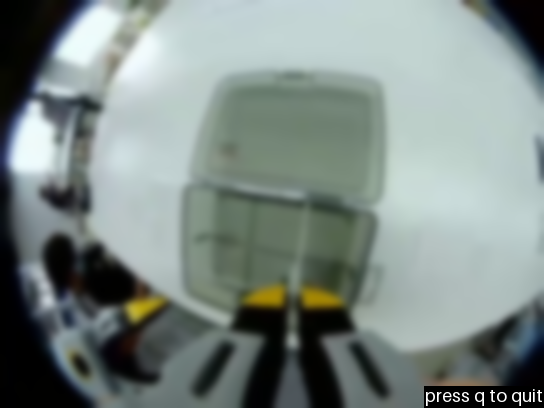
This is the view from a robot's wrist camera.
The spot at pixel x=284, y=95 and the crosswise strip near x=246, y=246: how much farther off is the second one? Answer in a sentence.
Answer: The depth of the crosswise strip near x=246, y=246 exceeds that of the spot at pixel x=284, y=95 by 3.6 centimetres.
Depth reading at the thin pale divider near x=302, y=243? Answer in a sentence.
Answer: The distance from the camera to the thin pale divider near x=302, y=243 comes out to 16.9 centimetres.
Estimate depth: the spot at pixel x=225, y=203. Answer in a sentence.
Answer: Relative to the camera, the spot at pixel x=225, y=203 sits at a depth of 18.6 centimetres.
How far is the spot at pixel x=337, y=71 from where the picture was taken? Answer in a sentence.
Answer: In this image, the depth of the spot at pixel x=337, y=71 is roughly 15.2 centimetres.
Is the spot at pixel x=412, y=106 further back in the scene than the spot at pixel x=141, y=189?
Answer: No
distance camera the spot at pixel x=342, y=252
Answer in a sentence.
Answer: The range from the camera to the spot at pixel x=342, y=252 is 16.3 centimetres.
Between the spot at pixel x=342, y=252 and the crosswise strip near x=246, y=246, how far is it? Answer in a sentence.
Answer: The distance from the crosswise strip near x=246, y=246 to the spot at pixel x=342, y=252 is 9.8 centimetres.
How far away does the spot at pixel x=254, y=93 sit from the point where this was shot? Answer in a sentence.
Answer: The spot at pixel x=254, y=93 has a depth from the camera of 15.1 centimetres.
